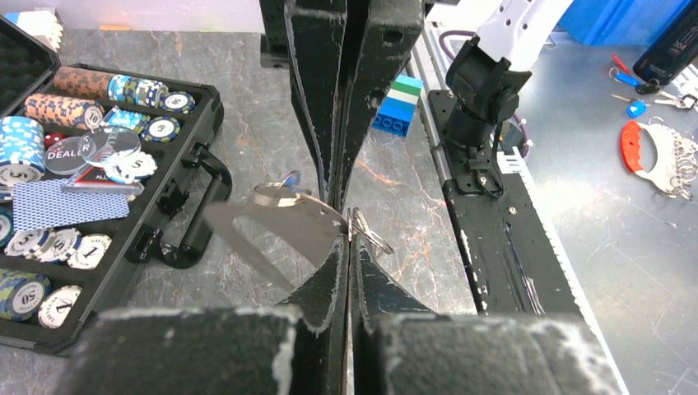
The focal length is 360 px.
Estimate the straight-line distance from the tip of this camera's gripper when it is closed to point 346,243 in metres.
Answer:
0.012

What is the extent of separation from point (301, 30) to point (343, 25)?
0.050 ft

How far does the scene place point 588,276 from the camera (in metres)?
0.427

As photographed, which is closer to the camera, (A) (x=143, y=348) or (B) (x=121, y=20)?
(A) (x=143, y=348)

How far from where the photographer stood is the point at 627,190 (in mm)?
510

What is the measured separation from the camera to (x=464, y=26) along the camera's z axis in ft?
2.341

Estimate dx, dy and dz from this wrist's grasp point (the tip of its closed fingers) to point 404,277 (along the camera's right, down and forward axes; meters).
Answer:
(0.059, 0.072, 0.257)

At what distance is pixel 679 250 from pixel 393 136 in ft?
1.328

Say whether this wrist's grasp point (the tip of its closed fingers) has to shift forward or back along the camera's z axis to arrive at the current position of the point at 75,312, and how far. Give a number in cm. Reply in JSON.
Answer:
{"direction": "forward", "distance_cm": 14.9}

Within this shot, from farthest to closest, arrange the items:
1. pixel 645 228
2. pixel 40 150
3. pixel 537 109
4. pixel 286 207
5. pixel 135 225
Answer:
pixel 537 109, pixel 645 228, pixel 40 150, pixel 135 225, pixel 286 207

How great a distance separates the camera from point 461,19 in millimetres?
704

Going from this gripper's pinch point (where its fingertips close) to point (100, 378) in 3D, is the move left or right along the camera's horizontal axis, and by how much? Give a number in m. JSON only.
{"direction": "left", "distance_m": 0.020}

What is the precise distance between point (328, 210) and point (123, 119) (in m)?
0.382

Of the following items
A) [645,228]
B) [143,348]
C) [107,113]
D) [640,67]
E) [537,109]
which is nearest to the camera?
[143,348]

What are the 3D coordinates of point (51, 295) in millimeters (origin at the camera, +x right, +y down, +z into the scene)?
(-276, 88, 321)

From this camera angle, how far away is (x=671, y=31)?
606 millimetres

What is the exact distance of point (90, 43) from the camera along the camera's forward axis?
22.48 inches

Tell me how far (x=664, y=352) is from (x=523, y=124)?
336 mm

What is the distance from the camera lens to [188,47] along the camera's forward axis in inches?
23.19

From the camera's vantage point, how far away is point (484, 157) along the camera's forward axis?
1.651 ft

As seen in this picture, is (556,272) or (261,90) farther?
(261,90)

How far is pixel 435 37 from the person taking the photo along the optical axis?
0.675m

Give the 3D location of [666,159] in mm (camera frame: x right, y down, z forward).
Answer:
(485, -61, 548)

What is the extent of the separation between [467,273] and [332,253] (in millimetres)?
339

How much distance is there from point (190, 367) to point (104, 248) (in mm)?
387

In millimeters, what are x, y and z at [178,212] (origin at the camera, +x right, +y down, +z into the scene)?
(-206, 16, 415)

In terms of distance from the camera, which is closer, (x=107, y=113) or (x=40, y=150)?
(x=40, y=150)
